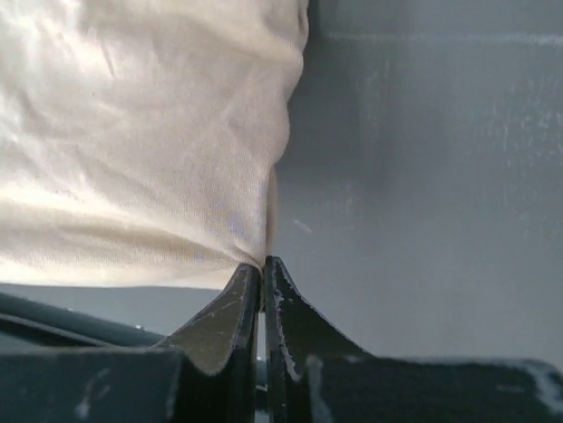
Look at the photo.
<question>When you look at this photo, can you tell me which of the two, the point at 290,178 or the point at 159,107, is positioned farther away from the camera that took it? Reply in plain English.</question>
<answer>Between the point at 159,107 and the point at 290,178, the one that lies farther from the camera is the point at 290,178.</answer>
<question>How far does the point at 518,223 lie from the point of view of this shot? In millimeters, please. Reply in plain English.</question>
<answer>The point at 518,223 appears at a camera distance of 184 millimeters.</answer>
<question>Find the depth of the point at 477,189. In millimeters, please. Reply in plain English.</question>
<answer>The point at 477,189 appears at a camera distance of 185 millimeters.</answer>
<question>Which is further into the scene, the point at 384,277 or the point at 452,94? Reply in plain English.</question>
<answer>Ranking the point at 384,277 and the point at 452,94 by depth, the farther comes out as the point at 384,277.</answer>
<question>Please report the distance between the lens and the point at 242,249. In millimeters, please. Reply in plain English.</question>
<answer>Along the camera's viewing axis, the point at 242,249 is 141 millimeters out.</answer>
